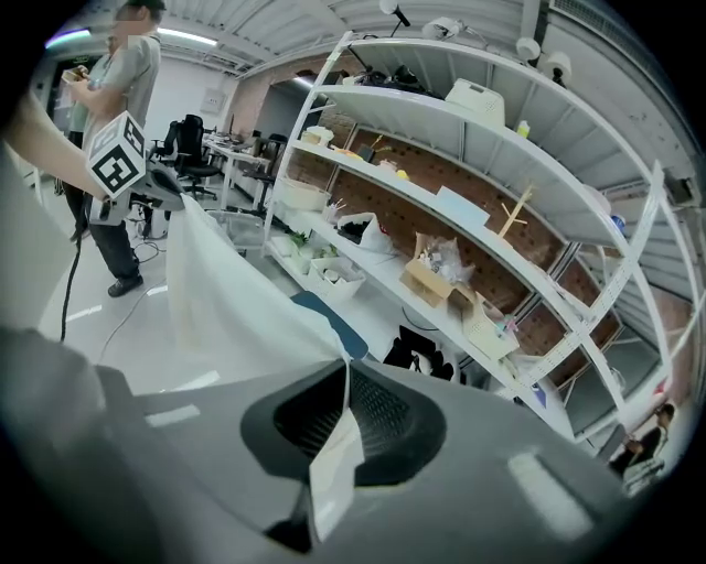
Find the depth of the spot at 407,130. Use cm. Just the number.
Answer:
90.0
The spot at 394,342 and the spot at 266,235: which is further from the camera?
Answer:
spot at 266,235
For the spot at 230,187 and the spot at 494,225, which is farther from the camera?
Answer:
spot at 230,187
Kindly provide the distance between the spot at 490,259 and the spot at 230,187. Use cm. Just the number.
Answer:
396.7
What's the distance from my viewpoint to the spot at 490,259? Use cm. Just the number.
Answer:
100.3
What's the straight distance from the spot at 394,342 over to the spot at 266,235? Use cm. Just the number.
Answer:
130.1
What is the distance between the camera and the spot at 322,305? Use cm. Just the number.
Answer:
72.9
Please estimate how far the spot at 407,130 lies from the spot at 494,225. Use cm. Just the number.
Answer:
90.8
